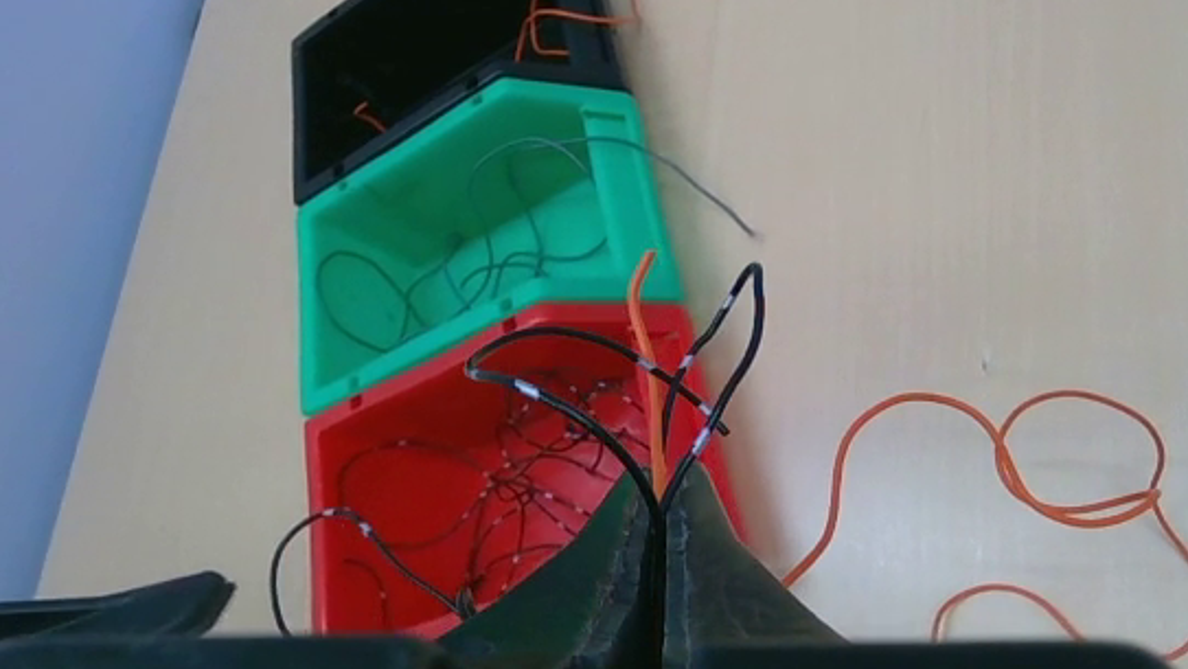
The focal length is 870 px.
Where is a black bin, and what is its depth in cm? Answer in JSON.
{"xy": [426, 36], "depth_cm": 50.1}
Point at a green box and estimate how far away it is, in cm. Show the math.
Pixel: (481, 222)
Edges: (301, 280), (651, 171)
Span in the image = √((651 − 301)² + (280 − 171)²) = 367 px
Physical span ≈ 18.0 cm
Depth = focal length × physical span / span in the image = 870 × 18.0 / 367 = 42.7 cm
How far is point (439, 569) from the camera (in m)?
0.408
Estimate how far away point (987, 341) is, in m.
0.341
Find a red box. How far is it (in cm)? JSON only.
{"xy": [476, 481], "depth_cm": 43.4}
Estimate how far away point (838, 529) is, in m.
0.348
